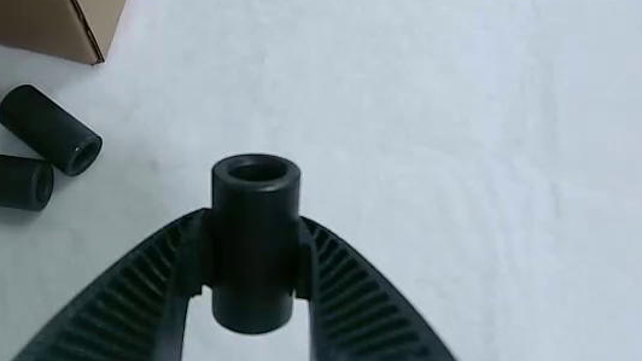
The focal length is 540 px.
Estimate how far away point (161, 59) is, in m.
0.220
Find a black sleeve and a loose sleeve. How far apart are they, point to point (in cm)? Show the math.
Black sleeve: at (254, 188), depth ≈ 11.6 cm
Loose sleeve: at (47, 126), depth ≈ 19.1 cm
Offset in the image plane ≈ 7.6 cm
Depth offset = 19.1 - 11.6 = 7.5 cm
Straight-line distance = √(offset in the image plane² + depth offset²) = √(7.6² + 7.5²) = 10.7 cm
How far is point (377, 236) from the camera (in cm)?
19.8
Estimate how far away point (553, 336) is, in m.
0.189
